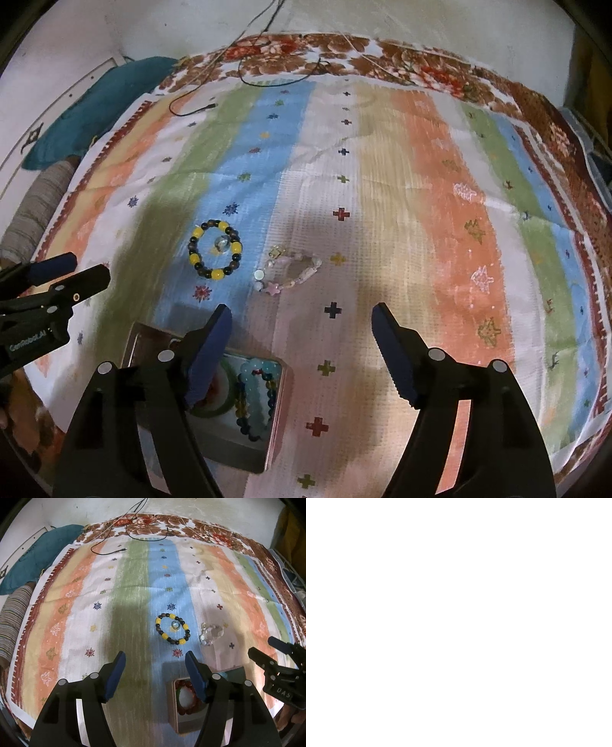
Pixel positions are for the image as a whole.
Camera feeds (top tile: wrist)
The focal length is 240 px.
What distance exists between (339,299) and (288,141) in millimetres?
269

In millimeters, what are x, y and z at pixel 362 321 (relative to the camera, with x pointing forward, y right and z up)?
(215, 55, -67)

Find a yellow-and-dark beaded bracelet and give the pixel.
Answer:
[215,254]

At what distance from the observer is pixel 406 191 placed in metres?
0.289

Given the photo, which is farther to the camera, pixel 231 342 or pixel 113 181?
pixel 113 181

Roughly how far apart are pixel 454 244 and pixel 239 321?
10.34 inches

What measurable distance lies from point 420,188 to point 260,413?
32.8cm

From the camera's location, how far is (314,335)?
212 mm

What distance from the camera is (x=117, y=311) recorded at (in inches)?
8.66

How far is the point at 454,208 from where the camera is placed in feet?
0.899

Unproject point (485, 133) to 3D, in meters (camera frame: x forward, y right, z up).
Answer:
(0.384, 0.426, 0.278)

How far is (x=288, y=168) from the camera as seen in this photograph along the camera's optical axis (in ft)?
1.046

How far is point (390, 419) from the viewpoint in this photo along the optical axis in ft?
0.534

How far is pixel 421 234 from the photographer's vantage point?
0.843 ft

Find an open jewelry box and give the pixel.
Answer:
(274, 421)

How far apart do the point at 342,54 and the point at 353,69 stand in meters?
0.112

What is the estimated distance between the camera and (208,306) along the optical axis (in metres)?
0.232

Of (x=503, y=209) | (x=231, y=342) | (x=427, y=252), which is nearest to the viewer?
(x=231, y=342)

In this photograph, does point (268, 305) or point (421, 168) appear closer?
point (268, 305)
